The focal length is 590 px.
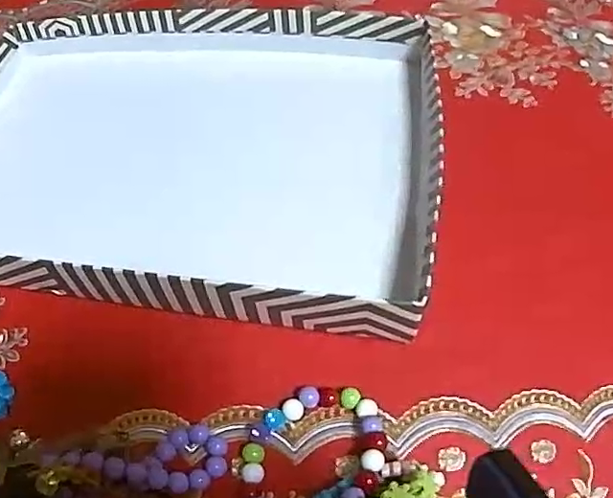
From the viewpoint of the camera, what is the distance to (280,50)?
40.9 cm

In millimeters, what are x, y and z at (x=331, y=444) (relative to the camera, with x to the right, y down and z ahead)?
(12, 85, 246)

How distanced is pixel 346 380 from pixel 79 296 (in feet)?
0.478

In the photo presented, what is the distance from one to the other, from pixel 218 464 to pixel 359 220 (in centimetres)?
14.9

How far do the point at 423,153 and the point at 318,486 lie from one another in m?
0.193

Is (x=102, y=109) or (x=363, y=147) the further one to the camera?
(x=102, y=109)

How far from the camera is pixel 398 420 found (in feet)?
0.828

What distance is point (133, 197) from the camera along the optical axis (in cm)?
33.5

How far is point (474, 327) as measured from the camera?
0.279 metres

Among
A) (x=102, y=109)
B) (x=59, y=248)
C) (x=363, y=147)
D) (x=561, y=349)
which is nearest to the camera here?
(x=561, y=349)

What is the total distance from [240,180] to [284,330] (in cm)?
10.2

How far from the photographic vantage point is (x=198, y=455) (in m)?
0.243

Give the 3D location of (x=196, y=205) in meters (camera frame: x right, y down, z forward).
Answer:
(-0.062, -0.025, 0.329)

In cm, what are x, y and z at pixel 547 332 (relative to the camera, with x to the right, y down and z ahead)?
(12.2, 4.0, 27.5)

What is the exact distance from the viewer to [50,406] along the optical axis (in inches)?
10.16

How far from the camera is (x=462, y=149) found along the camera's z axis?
351 mm

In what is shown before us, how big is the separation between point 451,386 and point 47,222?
0.245 meters

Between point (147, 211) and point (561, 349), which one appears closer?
point (561, 349)

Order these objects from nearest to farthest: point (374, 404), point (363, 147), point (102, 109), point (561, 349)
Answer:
point (374, 404), point (561, 349), point (363, 147), point (102, 109)

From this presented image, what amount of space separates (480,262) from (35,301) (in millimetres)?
240

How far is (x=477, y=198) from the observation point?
0.328 metres

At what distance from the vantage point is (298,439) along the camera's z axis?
248mm
